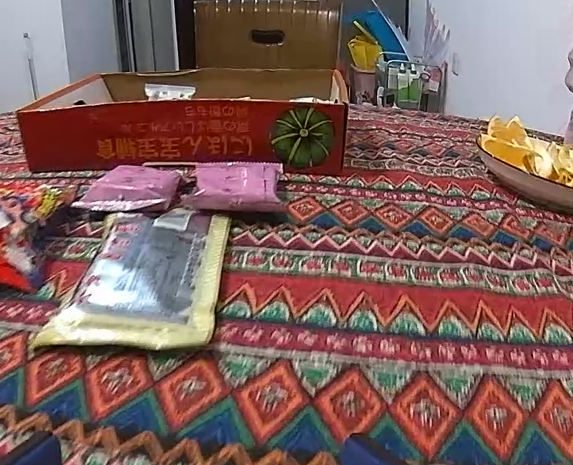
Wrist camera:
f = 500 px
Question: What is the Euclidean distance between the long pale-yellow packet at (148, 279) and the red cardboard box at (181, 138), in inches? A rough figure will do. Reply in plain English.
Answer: The red cardboard box at (181, 138) lies at a distance from the long pale-yellow packet at (148, 279) of about 8 inches.

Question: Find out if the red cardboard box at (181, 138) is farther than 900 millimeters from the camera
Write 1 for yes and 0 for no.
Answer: 0

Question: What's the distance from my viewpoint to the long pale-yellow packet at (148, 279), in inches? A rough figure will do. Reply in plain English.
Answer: Looking through the camera, the long pale-yellow packet at (148, 279) is about 11 inches away.

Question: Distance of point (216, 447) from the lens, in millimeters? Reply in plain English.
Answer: The range from the camera to point (216, 447) is 181 millimeters.

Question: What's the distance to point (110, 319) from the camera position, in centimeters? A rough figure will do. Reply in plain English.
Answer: The depth of point (110, 319) is 24 centimeters.

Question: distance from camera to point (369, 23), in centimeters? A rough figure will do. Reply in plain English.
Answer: Point (369, 23) is at a depth of 255 centimeters.

